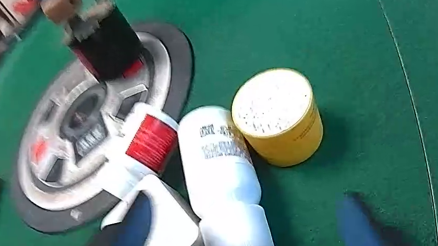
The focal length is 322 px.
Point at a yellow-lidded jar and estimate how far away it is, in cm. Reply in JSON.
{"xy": [279, 123], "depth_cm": 15.0}
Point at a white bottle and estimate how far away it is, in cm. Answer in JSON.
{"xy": [229, 182], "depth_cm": 14.4}
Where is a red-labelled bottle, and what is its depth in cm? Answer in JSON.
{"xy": [150, 139], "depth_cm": 17.9}
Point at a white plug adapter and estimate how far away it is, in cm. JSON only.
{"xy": [163, 240], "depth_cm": 14.5}
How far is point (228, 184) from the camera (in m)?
0.144
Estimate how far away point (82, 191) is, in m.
0.217
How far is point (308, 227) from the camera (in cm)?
14.8
